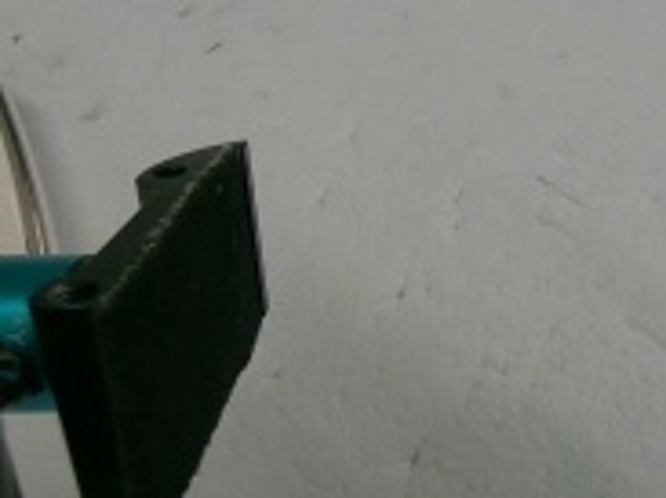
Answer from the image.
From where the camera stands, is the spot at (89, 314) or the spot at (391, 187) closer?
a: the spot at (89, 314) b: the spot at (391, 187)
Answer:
a: the spot at (89, 314)
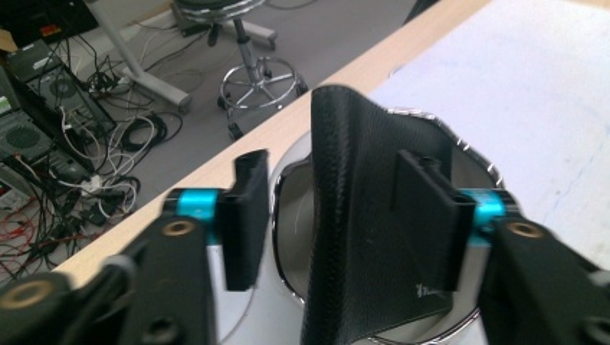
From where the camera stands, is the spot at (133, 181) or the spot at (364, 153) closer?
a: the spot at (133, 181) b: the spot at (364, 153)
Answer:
b: the spot at (364, 153)
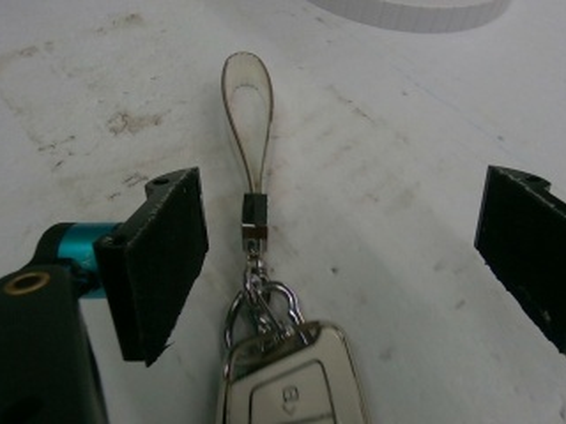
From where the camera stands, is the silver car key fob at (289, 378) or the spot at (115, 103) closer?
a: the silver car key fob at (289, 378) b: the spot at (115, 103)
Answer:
a: the silver car key fob at (289, 378)
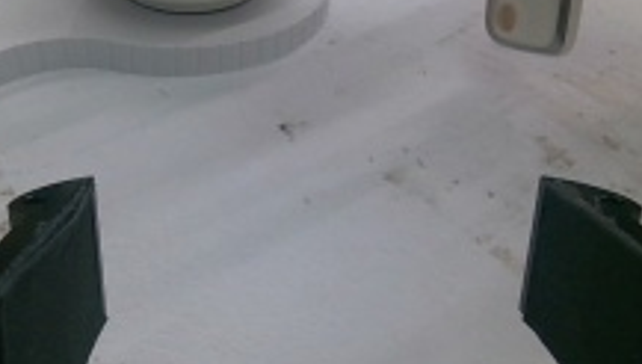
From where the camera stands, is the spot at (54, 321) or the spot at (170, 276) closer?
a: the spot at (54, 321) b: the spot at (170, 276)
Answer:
a: the spot at (54, 321)
